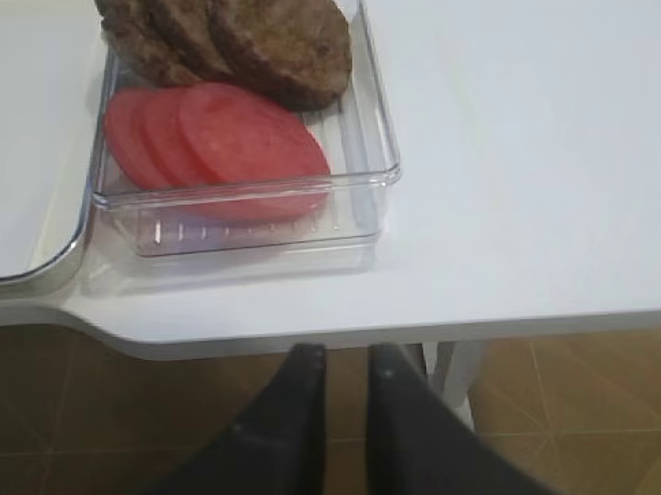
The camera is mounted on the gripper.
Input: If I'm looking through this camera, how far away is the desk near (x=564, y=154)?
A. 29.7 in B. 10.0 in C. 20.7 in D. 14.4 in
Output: D
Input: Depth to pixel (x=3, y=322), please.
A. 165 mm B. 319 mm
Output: B
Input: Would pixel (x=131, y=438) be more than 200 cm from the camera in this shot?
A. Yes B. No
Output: B
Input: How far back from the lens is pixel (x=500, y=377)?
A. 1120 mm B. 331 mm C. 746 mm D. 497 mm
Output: A
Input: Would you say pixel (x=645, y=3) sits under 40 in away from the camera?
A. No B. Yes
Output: B
